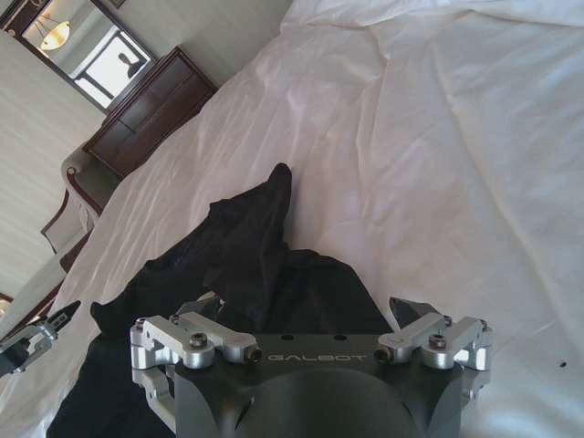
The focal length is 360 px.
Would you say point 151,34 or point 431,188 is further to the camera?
point 151,34

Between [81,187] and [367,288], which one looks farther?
[81,187]

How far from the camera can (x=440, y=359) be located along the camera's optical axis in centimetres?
11.5

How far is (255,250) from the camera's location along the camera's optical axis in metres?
0.43

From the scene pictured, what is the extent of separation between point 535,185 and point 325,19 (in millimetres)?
931

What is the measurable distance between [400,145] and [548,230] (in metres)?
0.18

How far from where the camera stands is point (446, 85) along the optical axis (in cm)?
39.3

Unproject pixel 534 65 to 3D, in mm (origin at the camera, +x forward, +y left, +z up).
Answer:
(334, -232, 148)

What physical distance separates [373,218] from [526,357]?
7.28 inches

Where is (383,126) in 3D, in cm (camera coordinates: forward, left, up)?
(42.3, -11.3, 11.4)

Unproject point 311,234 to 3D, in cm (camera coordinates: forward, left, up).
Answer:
(41.4, -2.7, -1.4)

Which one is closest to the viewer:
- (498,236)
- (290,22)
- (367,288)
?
(498,236)

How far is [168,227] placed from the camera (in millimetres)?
740

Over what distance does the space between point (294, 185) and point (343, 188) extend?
0.11 metres

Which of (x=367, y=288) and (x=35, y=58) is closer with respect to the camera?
(x=367, y=288)

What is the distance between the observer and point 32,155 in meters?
3.30

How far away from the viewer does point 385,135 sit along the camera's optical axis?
0.41m

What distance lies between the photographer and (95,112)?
10.652ft

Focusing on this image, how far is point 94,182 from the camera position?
3004mm

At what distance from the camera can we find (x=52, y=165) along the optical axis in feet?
11.09

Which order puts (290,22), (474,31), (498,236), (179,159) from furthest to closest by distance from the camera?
(290,22) → (179,159) → (474,31) → (498,236)

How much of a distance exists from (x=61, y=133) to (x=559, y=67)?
382.6cm

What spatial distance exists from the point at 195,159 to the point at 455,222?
824 millimetres
